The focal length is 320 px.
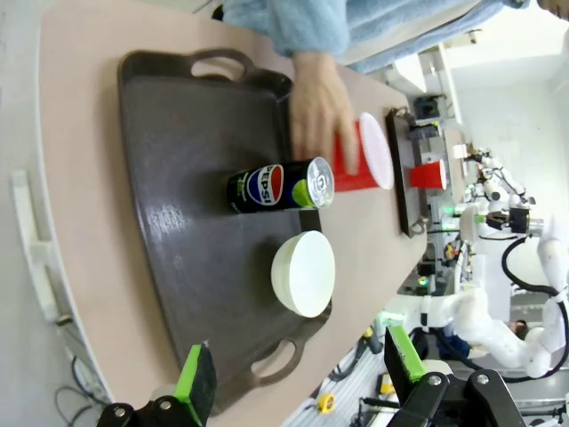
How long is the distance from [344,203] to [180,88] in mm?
397

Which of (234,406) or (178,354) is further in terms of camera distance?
(234,406)

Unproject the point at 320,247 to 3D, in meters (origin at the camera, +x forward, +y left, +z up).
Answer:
(0.431, -0.049, -0.039)

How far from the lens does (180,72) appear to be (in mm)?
314

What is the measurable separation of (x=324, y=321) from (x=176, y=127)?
359 mm

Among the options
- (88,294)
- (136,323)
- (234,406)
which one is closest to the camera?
(88,294)

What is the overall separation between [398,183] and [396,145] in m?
0.111

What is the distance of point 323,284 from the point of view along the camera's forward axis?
17.06 inches

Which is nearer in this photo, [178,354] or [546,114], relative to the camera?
[178,354]

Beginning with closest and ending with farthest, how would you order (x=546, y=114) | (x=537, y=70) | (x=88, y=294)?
(x=88, y=294) → (x=537, y=70) → (x=546, y=114)

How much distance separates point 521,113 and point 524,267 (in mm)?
2306

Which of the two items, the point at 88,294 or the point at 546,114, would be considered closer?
the point at 88,294

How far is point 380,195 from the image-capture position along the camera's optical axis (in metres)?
0.785

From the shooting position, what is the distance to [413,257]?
3.407 feet

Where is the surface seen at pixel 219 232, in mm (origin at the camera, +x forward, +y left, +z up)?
(357, 73, -16)

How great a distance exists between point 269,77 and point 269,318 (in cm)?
33.1

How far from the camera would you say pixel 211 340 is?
0.338 metres

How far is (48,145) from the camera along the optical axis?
0.210m

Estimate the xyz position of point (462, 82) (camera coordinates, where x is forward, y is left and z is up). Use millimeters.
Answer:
(3940, -2618, 1996)

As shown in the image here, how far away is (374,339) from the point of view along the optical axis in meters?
0.998

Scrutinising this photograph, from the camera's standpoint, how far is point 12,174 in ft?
2.409

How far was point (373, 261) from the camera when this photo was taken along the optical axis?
735 mm

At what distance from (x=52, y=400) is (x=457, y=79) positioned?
521.2cm
